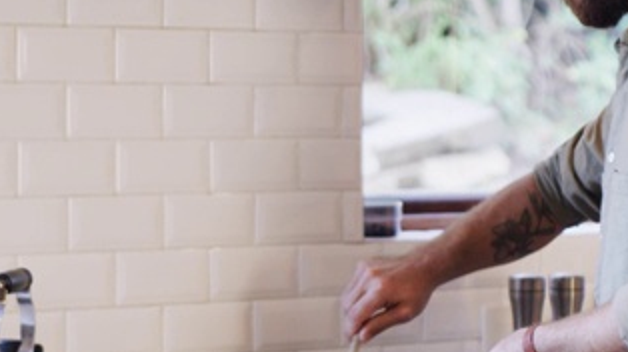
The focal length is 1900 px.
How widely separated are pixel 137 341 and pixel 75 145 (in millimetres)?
401

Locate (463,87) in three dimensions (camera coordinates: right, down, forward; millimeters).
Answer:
(337, -201, 4309)

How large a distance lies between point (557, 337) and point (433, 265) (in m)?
0.69

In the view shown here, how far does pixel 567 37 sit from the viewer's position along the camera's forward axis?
4.43 metres

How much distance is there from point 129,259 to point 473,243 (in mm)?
665

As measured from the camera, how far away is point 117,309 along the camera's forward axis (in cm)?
361

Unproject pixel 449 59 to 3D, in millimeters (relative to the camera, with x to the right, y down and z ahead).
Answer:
(304, -263, 4283)

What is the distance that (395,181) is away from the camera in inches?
166

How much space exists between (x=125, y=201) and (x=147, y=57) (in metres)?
0.28

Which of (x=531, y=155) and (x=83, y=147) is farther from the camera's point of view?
(x=531, y=155)

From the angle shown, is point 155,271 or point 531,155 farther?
point 531,155

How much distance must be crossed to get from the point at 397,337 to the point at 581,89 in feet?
2.83

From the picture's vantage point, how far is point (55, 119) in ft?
11.5

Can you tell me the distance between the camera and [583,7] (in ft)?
9.50

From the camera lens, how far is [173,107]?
3.66 meters

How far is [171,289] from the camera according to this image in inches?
145

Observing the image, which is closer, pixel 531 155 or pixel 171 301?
pixel 171 301

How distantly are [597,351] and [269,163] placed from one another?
3.95 ft

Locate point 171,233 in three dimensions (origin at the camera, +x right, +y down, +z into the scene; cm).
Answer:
(-28, 11, 367)

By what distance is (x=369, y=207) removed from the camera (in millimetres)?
3935

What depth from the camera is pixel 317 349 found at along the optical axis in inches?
152
